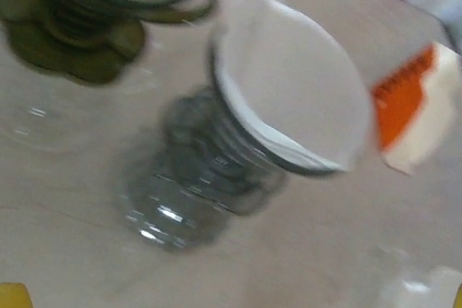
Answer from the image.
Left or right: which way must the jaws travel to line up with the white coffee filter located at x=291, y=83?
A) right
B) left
A
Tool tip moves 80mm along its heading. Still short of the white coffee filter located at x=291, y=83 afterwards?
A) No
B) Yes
B
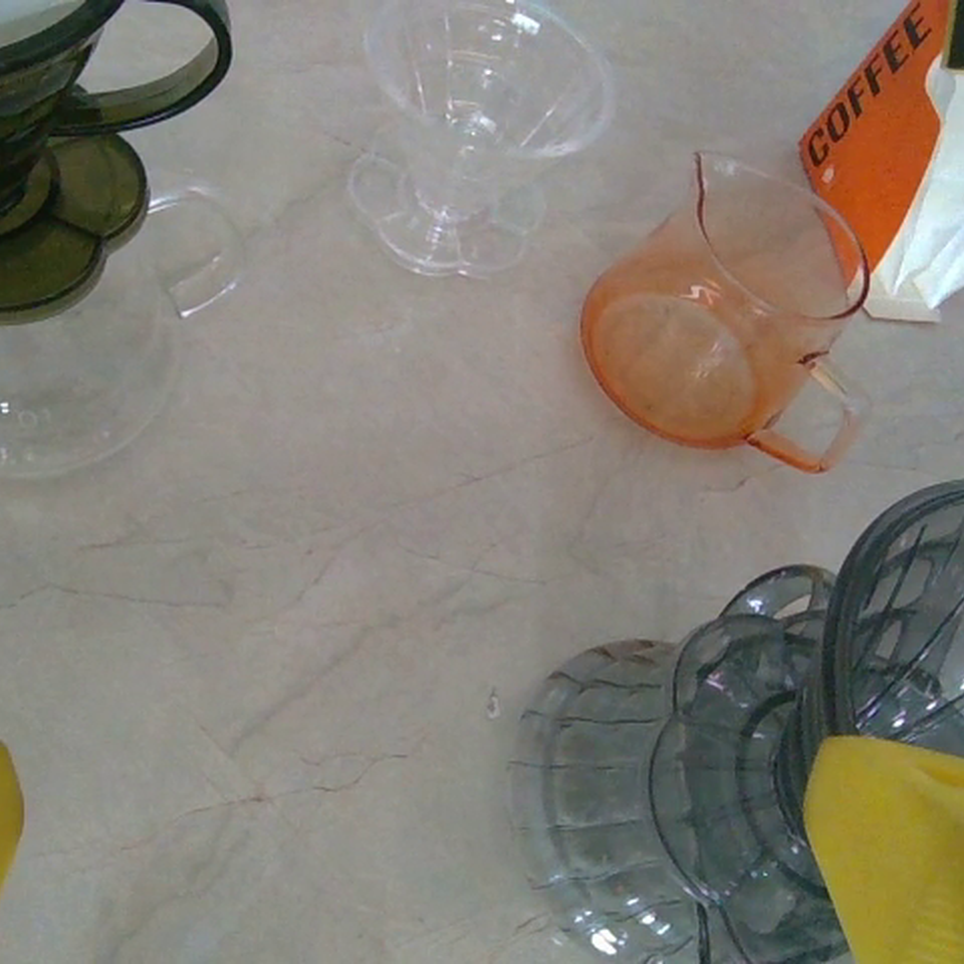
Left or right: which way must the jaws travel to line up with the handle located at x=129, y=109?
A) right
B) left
B
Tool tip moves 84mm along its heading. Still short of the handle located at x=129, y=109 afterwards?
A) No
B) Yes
B
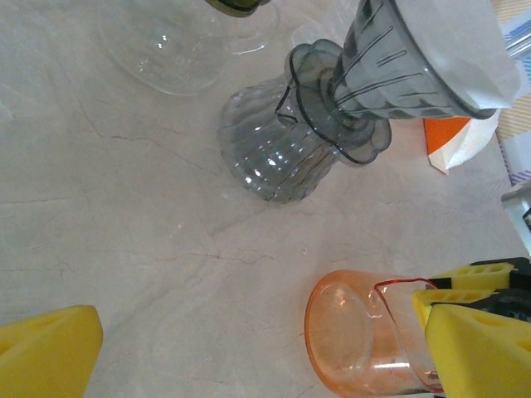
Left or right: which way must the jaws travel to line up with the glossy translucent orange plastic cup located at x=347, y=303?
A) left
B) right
B
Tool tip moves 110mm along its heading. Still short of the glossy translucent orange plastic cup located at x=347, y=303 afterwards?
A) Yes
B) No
A
